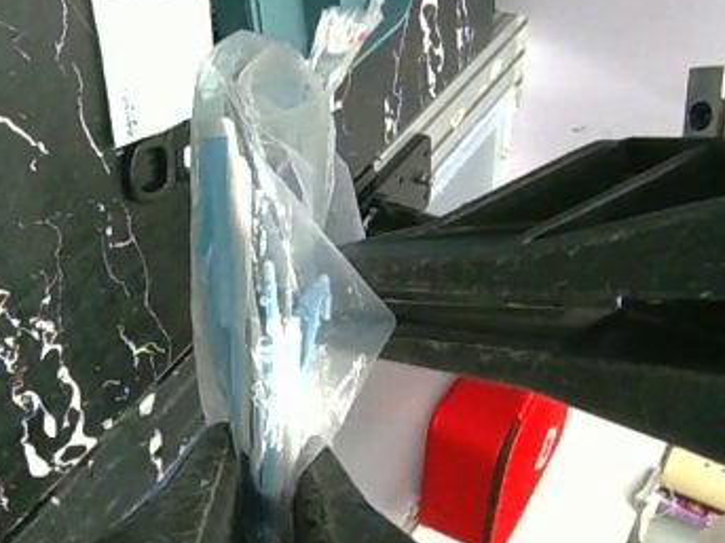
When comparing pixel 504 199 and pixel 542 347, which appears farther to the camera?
pixel 504 199

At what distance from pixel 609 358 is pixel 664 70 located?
0.665 meters

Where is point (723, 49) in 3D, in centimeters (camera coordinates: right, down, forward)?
(28.7, -17.6, 70.6)

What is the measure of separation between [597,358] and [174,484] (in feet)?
0.234

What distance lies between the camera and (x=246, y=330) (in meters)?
0.128

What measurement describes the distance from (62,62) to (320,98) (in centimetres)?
22.5

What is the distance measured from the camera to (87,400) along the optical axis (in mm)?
395

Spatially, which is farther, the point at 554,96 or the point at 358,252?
the point at 554,96

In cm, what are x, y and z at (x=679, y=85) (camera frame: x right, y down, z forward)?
(26.6, -15.6, 74.1)

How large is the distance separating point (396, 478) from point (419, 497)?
0.412ft

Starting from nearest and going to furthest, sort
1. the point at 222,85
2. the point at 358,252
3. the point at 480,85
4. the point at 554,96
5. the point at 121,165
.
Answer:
the point at 222,85
the point at 358,252
the point at 121,165
the point at 480,85
the point at 554,96

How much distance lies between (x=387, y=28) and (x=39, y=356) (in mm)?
283

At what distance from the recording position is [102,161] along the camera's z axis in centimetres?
35.9

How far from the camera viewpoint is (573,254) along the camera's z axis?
0.130m

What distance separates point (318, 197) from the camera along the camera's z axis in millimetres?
140

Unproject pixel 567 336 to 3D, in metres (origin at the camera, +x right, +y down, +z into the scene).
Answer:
(0.034, 0.011, 0.143)

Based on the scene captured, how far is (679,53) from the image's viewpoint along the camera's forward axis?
2.377 ft

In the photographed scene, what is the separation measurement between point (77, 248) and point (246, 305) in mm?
256

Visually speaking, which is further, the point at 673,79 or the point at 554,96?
the point at 554,96

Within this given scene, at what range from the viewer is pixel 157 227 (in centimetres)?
40.6

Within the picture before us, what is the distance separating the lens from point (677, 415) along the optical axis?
0.131m

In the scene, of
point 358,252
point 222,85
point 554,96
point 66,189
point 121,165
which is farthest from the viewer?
point 554,96

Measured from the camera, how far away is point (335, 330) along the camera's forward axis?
5.62 inches
